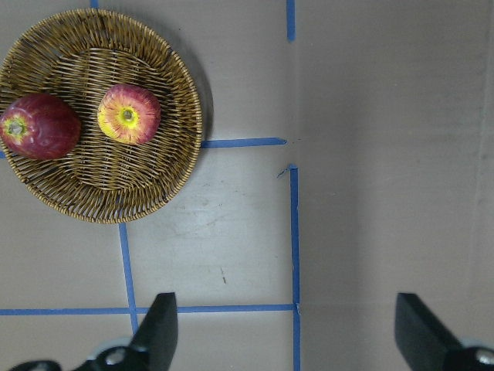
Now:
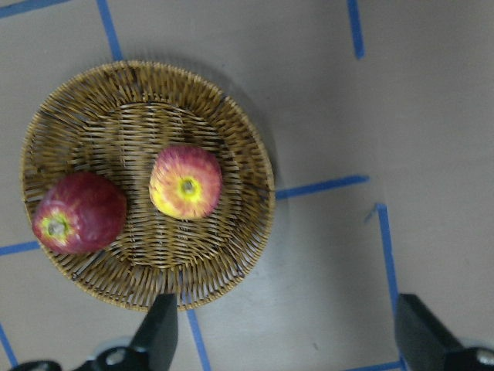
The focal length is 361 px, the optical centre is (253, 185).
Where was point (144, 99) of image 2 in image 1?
[110, 46]
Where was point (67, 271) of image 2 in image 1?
[22, 175]
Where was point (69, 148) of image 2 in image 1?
[42, 76]
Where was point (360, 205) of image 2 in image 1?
[274, 163]
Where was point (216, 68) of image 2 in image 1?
[171, 30]
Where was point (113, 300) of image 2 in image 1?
[56, 205]
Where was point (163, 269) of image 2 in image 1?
[104, 190]
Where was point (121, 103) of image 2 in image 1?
[90, 46]
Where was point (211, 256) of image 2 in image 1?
[146, 185]
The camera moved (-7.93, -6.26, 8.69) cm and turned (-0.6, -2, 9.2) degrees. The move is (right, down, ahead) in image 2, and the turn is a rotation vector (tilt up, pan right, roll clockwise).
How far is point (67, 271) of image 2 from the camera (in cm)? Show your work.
In image 1: (22, 175)
Lens distortion: small
Without the rotation = (22, 175) rotated by (0.6, 2, -9.2) degrees = (40, 207)
Shift in y = 207 - 271 = -64 px
Pixels from centre = 207 - 185 = 22 px
Depth = (focal length * move down - pixels from centre * move ahead) / shift = (361 * (-6.26) - 22 * 8.69) / (-64) = (-2259.86 - 191.18) / (-64) = -2451.04 / (-64) = 38.3 cm
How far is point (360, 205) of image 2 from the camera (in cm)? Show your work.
In image 1: (274, 163)
Lens distortion: small
Without the rotation = (274, 163) rotated by (0.6, 2, -9.2) degrees = (283, 155)
Shift in x = 283 - 360 = -77 px
Pixels from centre = 283 - 253 = 30 px
Depth = (focal length * move right - pixels from centre * move ahead) / shift = (361 * (-7.93) - 30 * 8.69) / (-77) = (-2862.73 - 260.7) / (-77) = -3123.43 / (-77) = 40.6 cm
